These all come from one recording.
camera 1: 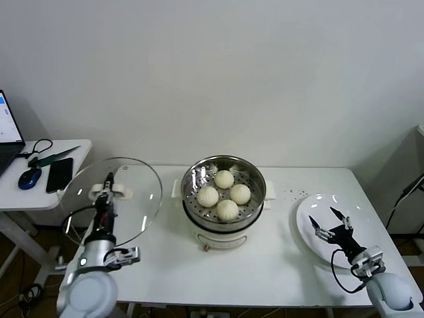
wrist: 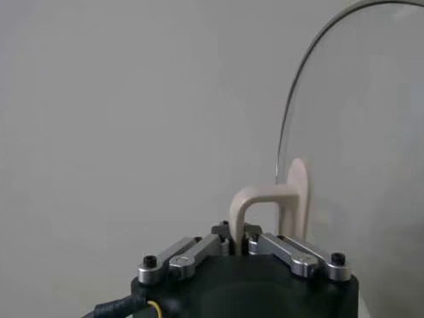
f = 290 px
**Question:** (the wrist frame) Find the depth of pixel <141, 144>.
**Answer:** Around 63.2 cm.

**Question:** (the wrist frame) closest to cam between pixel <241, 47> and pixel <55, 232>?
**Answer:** Pixel <241, 47>.

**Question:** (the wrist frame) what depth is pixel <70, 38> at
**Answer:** Around 59.7 cm.

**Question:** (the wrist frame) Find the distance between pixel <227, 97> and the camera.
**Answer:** Around 57.6 cm.

